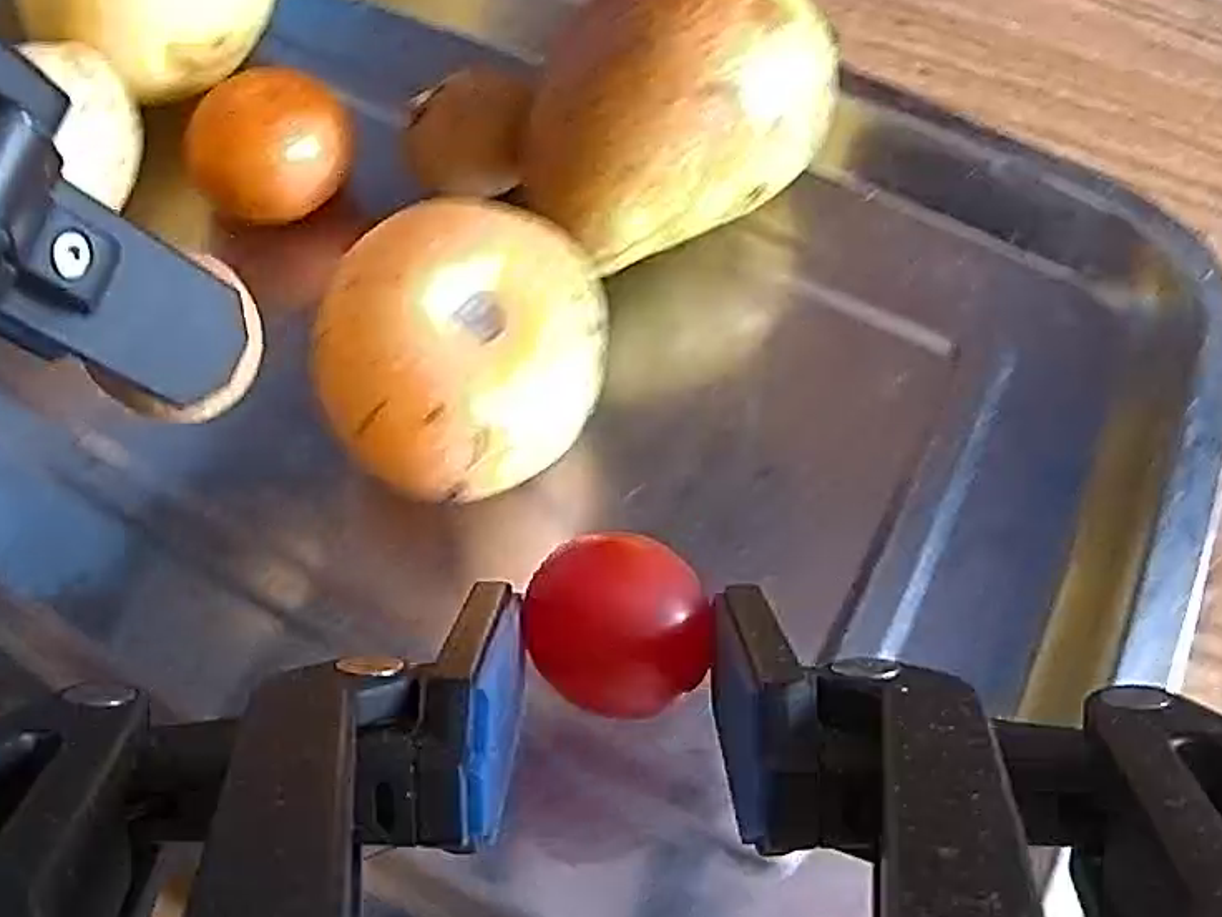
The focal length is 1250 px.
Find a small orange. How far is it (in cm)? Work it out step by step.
Pixel: (266, 153)
Opposite edges: (268, 67), (268, 223)
Span in pixels = 223 − 67 = 156 px
Actual span ≈ 3.2 cm
Depth = focal length × actual span / span in pixels = 1250 × 3.2 / 156 = 25.6 cm
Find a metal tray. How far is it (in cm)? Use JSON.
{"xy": [938, 392], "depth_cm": 23.4}
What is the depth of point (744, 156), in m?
0.226
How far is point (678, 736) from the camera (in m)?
0.188
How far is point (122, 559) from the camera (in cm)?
20.1
